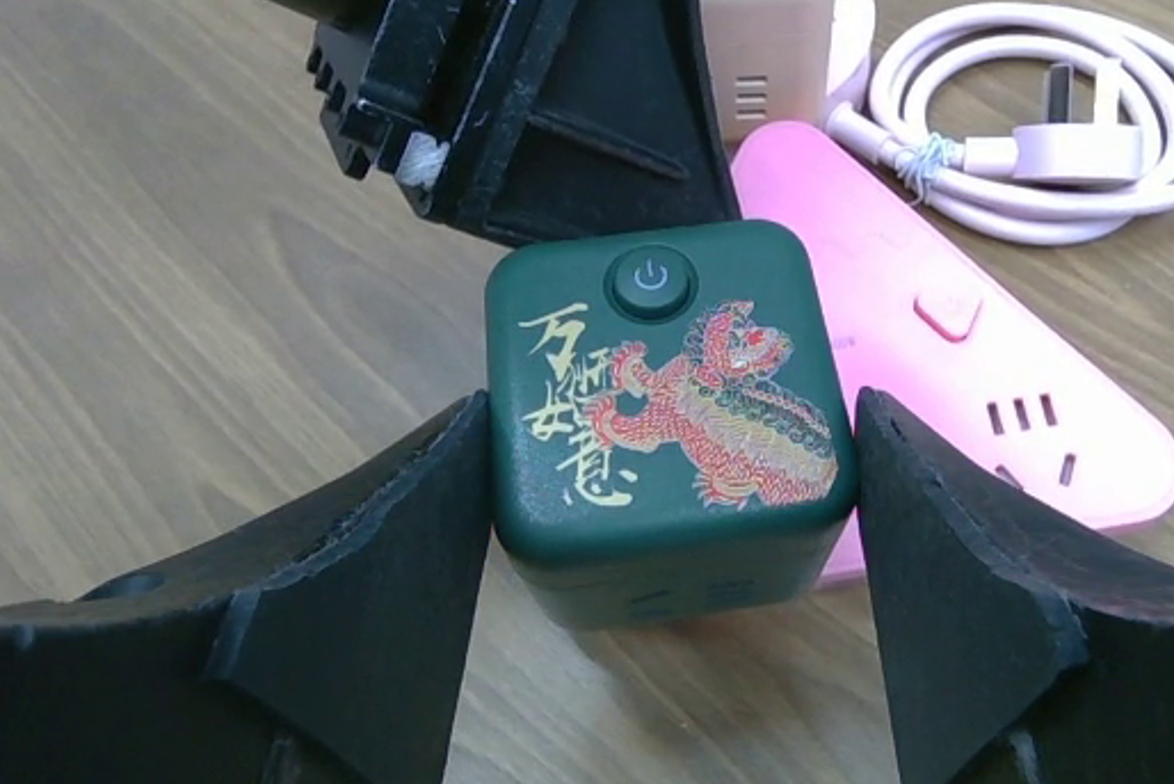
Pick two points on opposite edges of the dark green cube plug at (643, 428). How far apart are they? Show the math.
True span ≈ 5.3 cm
Opposite edges: (493, 445), (843, 406)
Apparent span = √((843 - 493)² + (445 - 406)²) = 352 px
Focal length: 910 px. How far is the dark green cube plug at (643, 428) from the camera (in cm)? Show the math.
Depth = focal length · true span / apparent span = 910 · 5.3 / 352 = 13.7 cm
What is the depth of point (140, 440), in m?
0.26
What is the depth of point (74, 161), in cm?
31.6
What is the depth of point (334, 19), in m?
0.16
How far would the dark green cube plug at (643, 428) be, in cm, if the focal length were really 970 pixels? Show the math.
Depth = focal length · true span / apparent span = 970 · 5.3 / 352 = 14.6 cm
